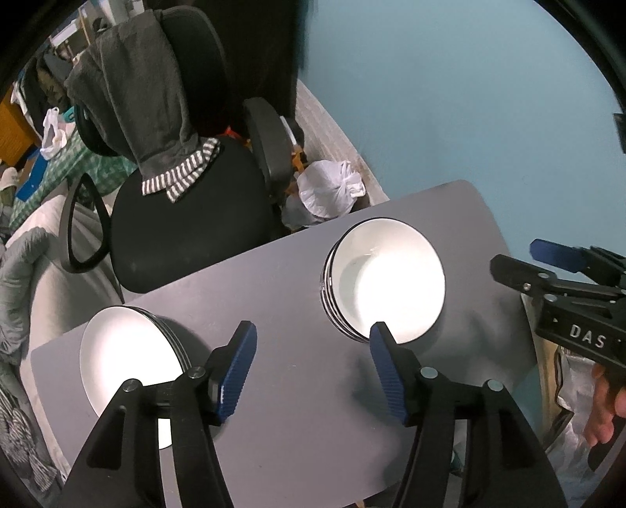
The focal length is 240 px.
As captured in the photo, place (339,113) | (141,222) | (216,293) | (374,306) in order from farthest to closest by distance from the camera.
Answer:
1. (339,113)
2. (141,222)
3. (216,293)
4. (374,306)

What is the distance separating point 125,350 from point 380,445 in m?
0.340

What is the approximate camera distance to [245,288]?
0.891 ft

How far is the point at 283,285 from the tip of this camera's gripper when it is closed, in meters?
0.150

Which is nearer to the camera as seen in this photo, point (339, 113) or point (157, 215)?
point (157, 215)

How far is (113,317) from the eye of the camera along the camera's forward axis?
203 mm

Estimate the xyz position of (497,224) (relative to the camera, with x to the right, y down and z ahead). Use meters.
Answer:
(0.326, -0.069, 0.330)

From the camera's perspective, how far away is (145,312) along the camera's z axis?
0.210 meters

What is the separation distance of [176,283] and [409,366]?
0.908 feet

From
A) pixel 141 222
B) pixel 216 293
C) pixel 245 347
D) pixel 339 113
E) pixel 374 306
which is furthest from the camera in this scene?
pixel 339 113

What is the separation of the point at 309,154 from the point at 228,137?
1.741 feet

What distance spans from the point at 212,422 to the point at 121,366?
26.6 cm

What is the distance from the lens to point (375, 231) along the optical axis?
218 mm

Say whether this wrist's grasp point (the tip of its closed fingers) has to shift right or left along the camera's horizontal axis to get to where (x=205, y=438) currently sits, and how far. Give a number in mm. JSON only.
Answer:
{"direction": "left", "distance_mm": 28}

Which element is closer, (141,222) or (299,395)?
(299,395)

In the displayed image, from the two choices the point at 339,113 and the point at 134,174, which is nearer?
the point at 134,174

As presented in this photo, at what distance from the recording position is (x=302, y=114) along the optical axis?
89.6 centimetres

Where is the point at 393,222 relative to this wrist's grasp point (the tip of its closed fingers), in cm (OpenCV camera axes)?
(7.5, -7.2, 8.1)

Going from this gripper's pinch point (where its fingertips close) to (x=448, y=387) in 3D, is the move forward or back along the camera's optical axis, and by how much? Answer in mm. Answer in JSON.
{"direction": "back", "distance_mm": 66}

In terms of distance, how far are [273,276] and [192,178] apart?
0.436 meters

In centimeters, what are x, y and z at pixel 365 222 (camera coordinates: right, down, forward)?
(4.7, -3.7, 20.8)

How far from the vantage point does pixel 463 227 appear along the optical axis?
0.319 meters

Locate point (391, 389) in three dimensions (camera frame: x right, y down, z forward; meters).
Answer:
(0.030, 0.048, 0.079)

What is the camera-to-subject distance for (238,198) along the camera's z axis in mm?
542

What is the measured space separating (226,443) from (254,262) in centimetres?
23.2

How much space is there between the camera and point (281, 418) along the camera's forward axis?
0.236 meters

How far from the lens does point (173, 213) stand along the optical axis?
522 mm
